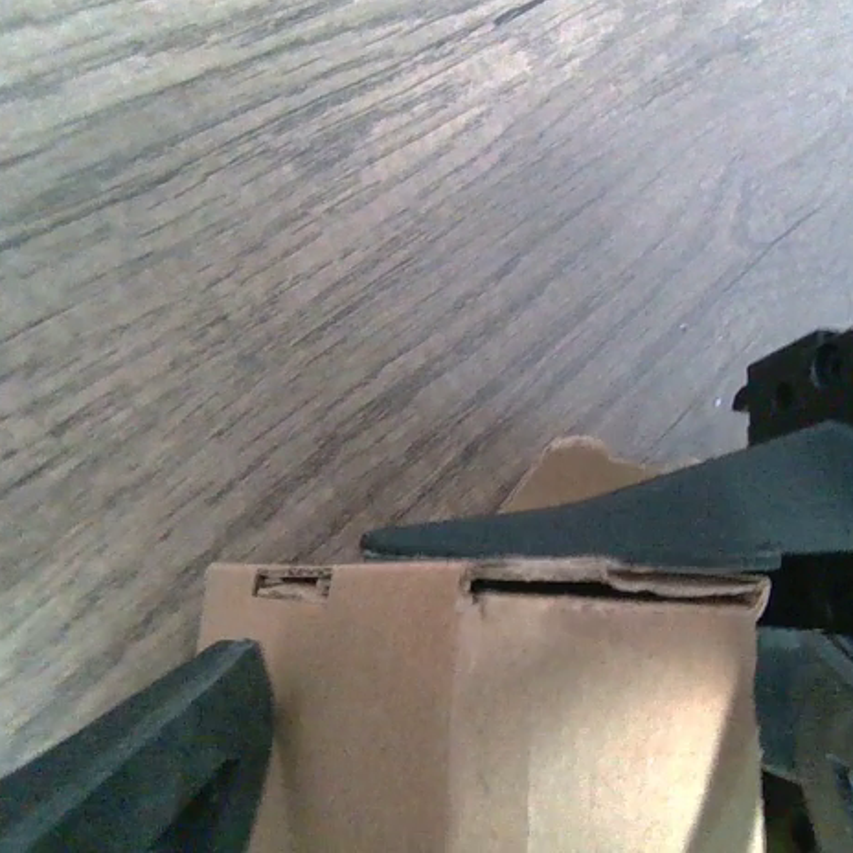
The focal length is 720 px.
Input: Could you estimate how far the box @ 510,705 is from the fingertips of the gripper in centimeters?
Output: Roughly 1.5cm.
